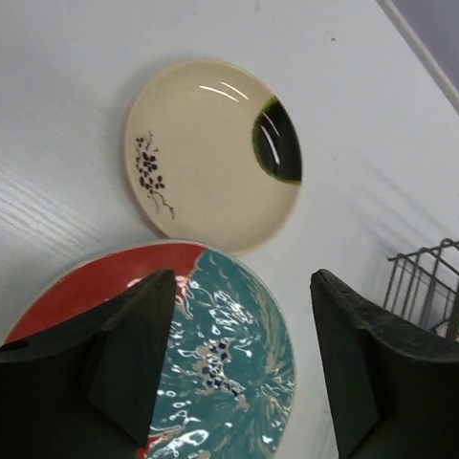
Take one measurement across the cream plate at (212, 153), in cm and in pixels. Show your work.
Actual size ≈ 14.8 cm
Edge pixels: (126, 130), (300, 177)
Apparent size = √((300 − 126)² + (177 − 130)²) = 180 px
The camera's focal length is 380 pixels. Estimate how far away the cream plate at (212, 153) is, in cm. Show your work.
Distance from the camera = focal length × actual size / apparent size = 380 × 14.8 / 180 = 31.2 cm
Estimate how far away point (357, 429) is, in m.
0.087
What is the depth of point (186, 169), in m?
0.284
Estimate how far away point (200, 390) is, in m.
0.275
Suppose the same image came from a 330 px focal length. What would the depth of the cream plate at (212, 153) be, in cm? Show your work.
Distance from the camera = focal length × actual size / apparent size = 330 × 14.8 / 180 = 27.1 cm
